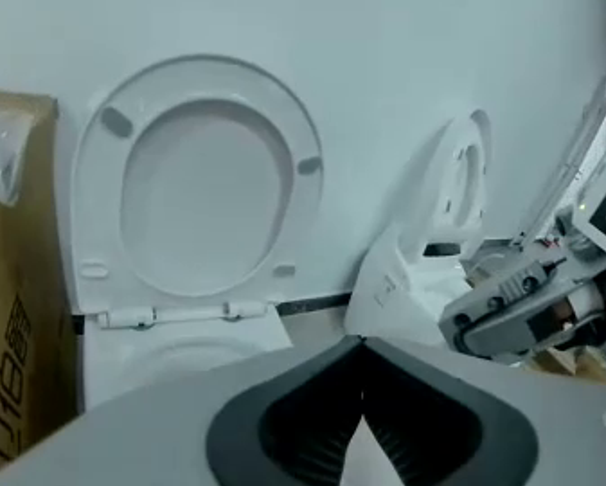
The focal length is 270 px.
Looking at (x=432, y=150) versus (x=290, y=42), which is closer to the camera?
(x=290, y=42)

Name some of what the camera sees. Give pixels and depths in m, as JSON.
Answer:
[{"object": "raised lid", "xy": [195, 175], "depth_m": 0.363}]

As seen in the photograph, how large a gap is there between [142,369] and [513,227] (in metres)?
2.56

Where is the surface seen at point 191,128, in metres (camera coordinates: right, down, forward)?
(-0.147, -0.142, 0.325)

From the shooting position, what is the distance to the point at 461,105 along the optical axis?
0.78 m

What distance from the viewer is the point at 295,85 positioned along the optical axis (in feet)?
1.78

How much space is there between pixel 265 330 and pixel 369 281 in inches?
20.85

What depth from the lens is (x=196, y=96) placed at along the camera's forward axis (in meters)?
0.29

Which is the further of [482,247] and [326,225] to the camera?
[482,247]

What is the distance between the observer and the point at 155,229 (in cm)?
37.7

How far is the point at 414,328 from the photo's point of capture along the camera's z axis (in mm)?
817

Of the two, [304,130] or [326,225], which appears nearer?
[304,130]

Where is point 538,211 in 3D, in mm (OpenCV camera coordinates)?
(2377, -262, 2106)

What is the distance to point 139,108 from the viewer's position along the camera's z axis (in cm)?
27.4

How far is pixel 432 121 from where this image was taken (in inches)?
30.34

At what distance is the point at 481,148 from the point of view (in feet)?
2.63

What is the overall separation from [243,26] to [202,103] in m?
0.27

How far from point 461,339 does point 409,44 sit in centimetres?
72.4
